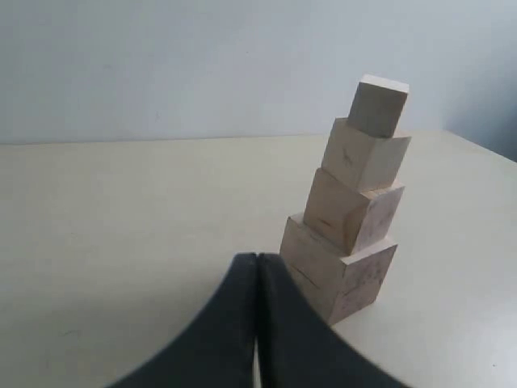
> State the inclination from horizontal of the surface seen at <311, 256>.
87 deg
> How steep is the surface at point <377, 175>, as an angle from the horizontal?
86 deg
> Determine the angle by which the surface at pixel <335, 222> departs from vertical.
2 deg
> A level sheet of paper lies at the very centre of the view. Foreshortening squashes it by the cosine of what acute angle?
62 deg
